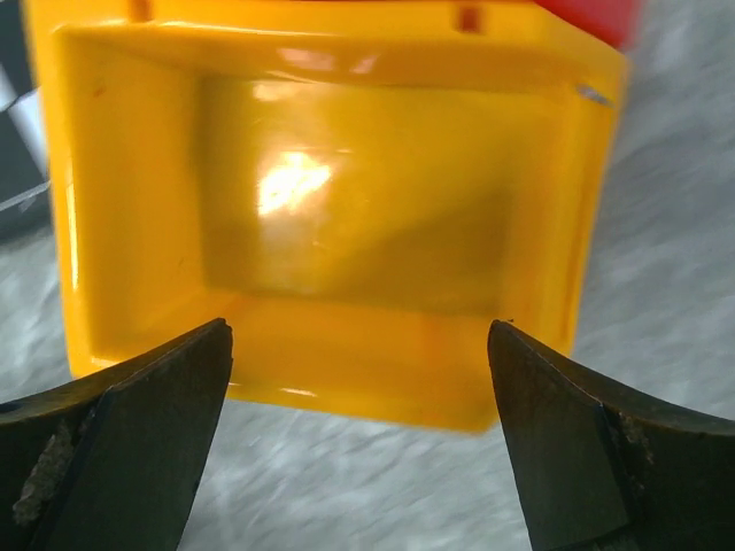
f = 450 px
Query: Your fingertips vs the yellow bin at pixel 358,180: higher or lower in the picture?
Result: Lower.
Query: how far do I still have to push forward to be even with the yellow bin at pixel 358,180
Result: 7.9 centimetres.
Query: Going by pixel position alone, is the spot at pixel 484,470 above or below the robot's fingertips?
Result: Below.
